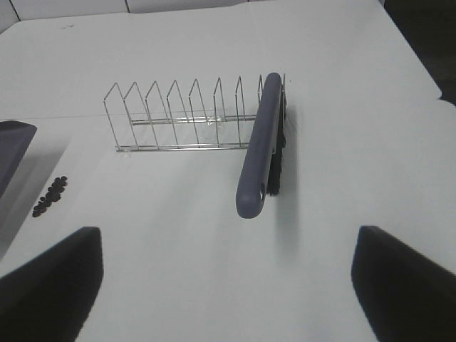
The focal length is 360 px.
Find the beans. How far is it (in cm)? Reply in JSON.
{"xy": [50, 196], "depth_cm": 56.5}
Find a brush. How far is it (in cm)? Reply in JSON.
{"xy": [258, 142], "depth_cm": 42.6}
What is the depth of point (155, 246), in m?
0.476
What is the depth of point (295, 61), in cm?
80.9
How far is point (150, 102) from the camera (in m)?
0.745
